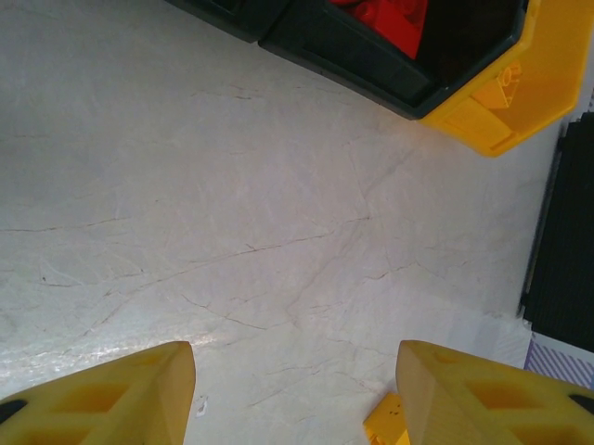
Along the direction of approach, how far does the yellow bin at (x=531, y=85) lie ahead of the tips?
23.1 centimeters
Find the gripper displacement, left-right and up-down in the camera view, that aligns it with the yellow bin.
right: 18.6 centimeters, up: 4.6 centimeters
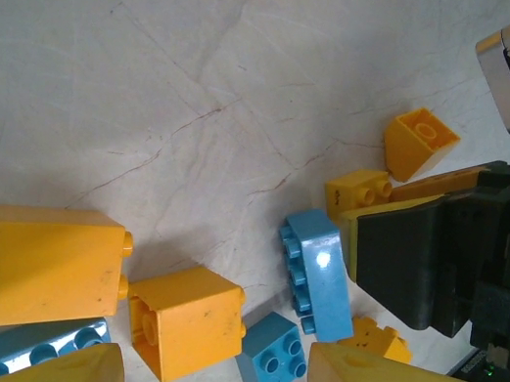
Along the direction of approach, how far does the eight-stud blue brick at (x=309, y=234) lie ahead of the tips?
9.3 centimeters
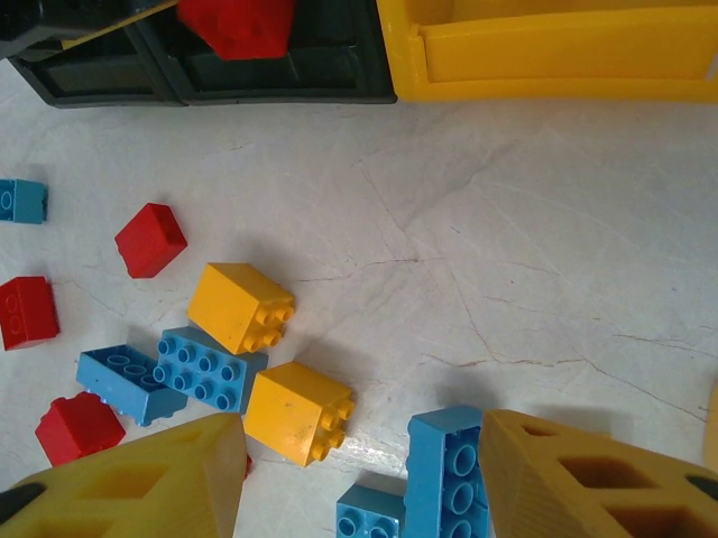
Along the direction of approach, how far does the yellow brick at (x=300, y=408) lie ahead of the tips?
8.5 centimeters
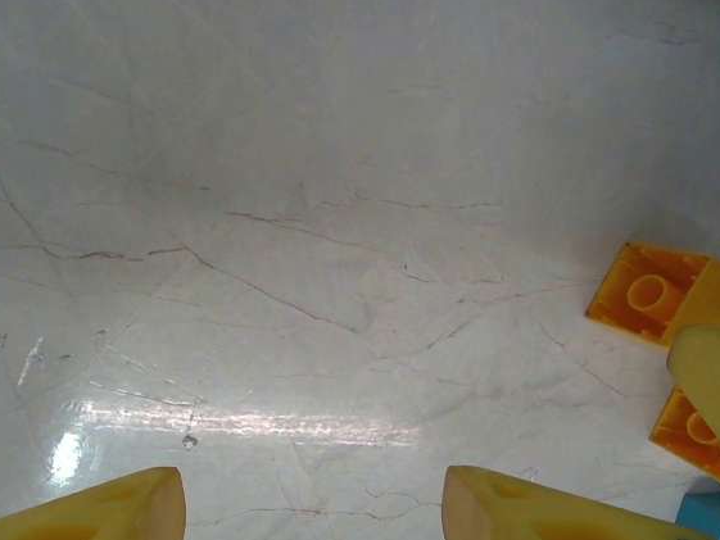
Along the direction of approach, how far does the orange square plastic brick at (x=656, y=290) lie ahead of the tips?
8.6 centimeters
